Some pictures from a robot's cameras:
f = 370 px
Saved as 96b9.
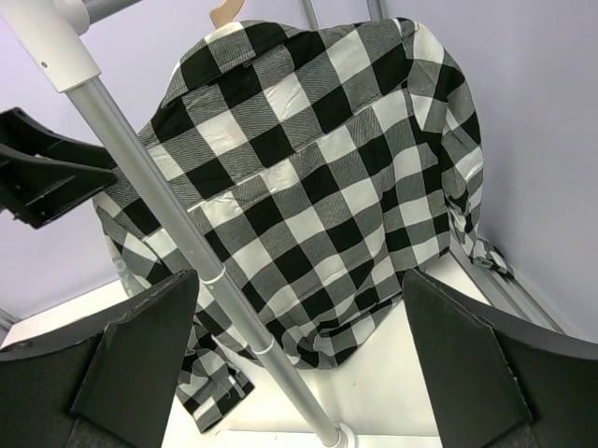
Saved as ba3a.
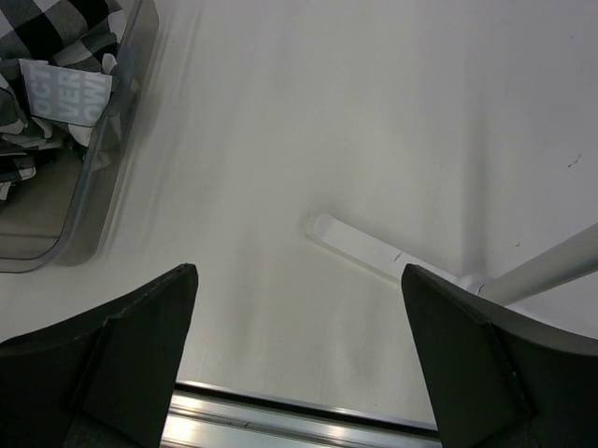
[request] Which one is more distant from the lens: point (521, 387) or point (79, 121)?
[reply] point (79, 121)
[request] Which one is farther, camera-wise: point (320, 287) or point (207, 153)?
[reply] point (207, 153)
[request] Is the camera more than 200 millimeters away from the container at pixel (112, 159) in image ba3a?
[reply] yes
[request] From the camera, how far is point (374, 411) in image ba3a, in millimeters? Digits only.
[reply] 346
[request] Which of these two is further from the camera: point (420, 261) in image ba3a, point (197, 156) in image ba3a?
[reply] point (197, 156) in image ba3a
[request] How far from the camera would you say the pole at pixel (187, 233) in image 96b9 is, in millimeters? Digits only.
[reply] 258
